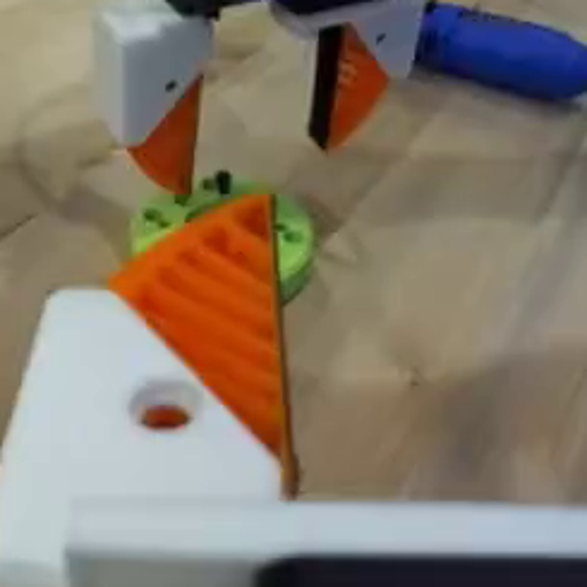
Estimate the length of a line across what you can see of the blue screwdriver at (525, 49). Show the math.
Real size: about 4.4 cm
Edges: (515, 93), (532, 25)
Apparent size = sqrt((532 - 515)^2 + (93 - 25)^2) = 70 px
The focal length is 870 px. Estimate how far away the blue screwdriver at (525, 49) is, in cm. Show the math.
Depth = focal length * real size / apparent size = 870 * 4.4 / 70 = 54.7 cm
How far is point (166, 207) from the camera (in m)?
0.430
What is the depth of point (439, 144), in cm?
53.1
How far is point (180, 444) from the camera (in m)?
0.127
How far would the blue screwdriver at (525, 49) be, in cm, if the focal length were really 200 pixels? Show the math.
Depth = focal length * real size / apparent size = 200 * 4.4 / 70 = 12.6 cm
